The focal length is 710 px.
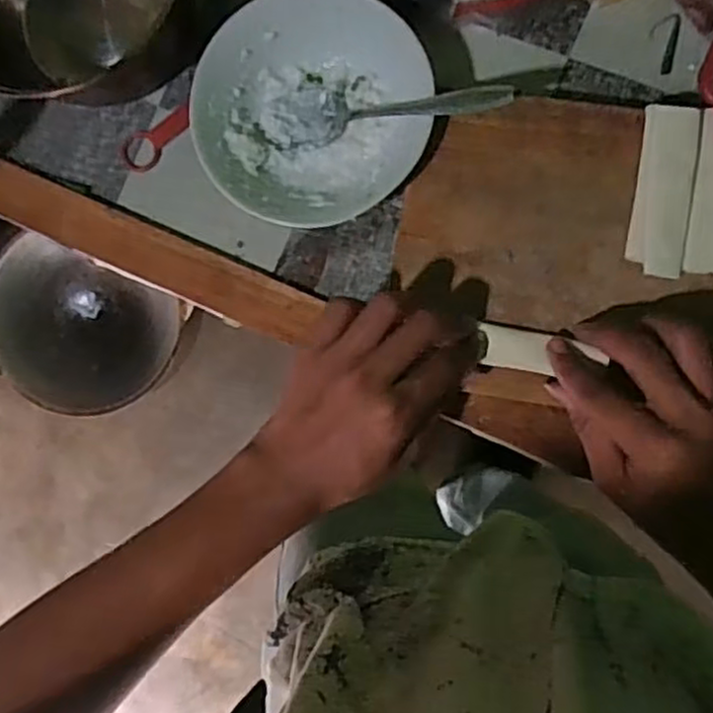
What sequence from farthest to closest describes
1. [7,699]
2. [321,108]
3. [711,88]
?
[321,108] > [711,88] > [7,699]

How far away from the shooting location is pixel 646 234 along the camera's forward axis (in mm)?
428

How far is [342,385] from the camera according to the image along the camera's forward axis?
1.283 feet

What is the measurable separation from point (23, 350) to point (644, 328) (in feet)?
4.04

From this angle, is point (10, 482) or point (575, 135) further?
point (10, 482)

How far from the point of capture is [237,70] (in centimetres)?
47.0

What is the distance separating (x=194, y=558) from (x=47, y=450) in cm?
111.5

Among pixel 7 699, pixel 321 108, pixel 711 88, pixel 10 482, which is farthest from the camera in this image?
pixel 10 482

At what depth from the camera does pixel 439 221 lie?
45.2cm

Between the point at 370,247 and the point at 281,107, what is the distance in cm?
11.2

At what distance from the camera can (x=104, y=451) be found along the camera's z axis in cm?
138.9

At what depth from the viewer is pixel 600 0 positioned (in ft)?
1.56

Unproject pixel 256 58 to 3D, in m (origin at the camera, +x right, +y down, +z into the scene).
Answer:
(-0.067, -0.198, 0.472)

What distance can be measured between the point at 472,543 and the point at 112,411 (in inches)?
40.41

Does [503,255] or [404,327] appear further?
[503,255]

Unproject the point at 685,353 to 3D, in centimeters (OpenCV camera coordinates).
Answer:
(17.6, -0.2, 38.2)

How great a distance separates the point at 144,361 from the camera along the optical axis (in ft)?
4.47

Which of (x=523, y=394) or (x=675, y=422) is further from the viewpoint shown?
(x=523, y=394)

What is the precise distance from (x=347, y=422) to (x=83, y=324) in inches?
43.35

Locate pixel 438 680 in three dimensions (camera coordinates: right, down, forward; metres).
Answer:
(0.040, 0.156, 0.345)

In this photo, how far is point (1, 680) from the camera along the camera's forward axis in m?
0.36

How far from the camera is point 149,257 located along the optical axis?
1.677 ft

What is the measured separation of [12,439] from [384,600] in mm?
1159
